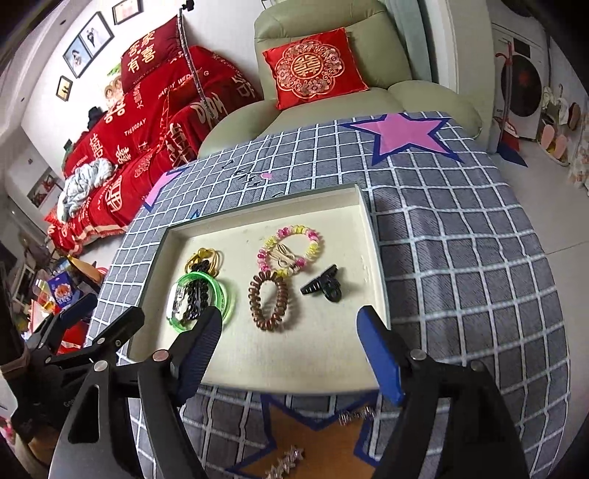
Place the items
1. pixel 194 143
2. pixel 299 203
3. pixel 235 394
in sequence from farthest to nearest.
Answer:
pixel 194 143, pixel 299 203, pixel 235 394

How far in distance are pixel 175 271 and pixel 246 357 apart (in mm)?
180

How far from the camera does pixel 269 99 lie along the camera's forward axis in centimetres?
99.5

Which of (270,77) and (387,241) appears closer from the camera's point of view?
(387,241)

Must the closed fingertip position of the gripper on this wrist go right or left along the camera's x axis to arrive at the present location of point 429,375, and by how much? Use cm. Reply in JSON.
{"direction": "right", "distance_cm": 4.9}

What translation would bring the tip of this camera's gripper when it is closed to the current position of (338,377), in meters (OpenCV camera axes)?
(0.042, 0.071, 0.040)

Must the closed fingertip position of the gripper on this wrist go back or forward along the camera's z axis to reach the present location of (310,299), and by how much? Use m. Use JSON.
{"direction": "forward", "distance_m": 0.089}

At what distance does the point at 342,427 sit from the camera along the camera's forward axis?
143mm

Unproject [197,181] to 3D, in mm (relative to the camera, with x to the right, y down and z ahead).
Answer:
(-200, -154, 451)

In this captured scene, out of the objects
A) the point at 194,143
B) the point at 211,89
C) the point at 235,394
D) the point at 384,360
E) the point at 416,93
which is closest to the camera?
the point at 384,360

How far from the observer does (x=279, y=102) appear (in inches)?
33.61

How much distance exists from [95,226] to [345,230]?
198.9 cm

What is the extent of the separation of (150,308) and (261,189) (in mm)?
244

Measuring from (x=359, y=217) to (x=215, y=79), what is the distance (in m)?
1.42

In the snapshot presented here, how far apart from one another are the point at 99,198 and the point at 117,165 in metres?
0.46

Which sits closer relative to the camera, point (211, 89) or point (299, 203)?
point (299, 203)

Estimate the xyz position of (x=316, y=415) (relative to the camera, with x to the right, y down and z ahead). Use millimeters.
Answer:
(24, 140, 155)

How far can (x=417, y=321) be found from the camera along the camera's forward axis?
17.2 cm

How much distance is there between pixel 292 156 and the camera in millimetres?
377

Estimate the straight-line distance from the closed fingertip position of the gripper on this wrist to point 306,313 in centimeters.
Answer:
8.7

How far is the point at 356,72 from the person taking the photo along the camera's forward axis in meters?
0.70

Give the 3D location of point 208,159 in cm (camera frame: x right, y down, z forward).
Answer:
(-19.6, -22.8, 50.3)

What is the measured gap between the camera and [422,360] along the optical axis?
0.07 m

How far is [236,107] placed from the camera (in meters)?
1.17

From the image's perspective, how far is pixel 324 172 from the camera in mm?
324

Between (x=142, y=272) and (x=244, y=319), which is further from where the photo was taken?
(x=142, y=272)

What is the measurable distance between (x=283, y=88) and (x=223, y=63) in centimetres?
77.6
